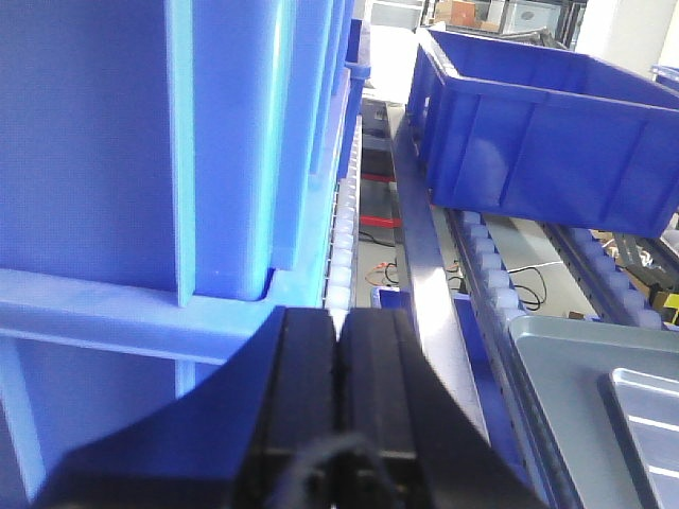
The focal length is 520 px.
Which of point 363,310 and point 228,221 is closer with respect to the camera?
point 363,310

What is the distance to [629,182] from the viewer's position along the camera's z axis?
26.61 inches

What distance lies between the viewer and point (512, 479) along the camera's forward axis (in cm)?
6.5

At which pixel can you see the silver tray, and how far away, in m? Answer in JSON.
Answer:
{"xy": [647, 424], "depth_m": 0.374}

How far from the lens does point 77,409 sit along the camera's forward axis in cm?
24.0

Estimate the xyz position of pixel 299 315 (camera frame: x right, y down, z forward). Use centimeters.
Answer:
(-0.6, 1.8, 11.1)

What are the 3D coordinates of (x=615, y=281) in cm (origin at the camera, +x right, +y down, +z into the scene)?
(32.9, 5.7, 60.3)

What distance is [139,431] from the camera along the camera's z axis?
6.8cm

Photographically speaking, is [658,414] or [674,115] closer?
[658,414]

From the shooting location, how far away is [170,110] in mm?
173

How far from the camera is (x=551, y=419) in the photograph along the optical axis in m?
0.37

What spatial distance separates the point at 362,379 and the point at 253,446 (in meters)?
0.03

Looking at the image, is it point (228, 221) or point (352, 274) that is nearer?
point (228, 221)

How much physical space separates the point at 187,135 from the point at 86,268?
7.5 cm

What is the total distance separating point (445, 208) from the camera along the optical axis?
73.9 cm

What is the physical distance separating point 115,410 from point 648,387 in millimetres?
386

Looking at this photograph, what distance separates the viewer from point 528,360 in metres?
0.43

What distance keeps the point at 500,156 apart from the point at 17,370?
0.59 meters
